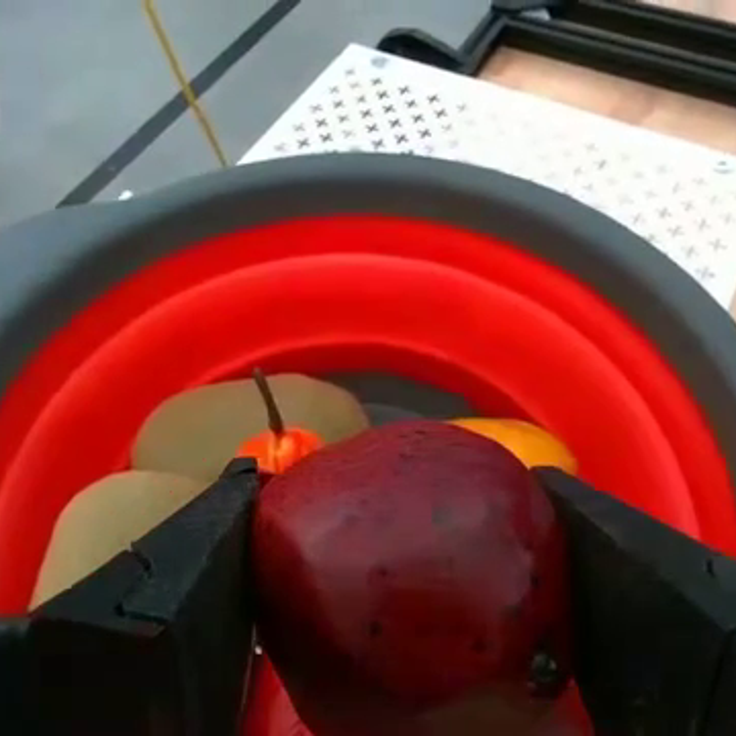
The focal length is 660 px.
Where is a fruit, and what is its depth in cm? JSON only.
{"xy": [407, 544], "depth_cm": 7.8}
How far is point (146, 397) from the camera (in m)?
0.20
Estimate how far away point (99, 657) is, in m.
0.04
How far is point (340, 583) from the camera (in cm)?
7.7
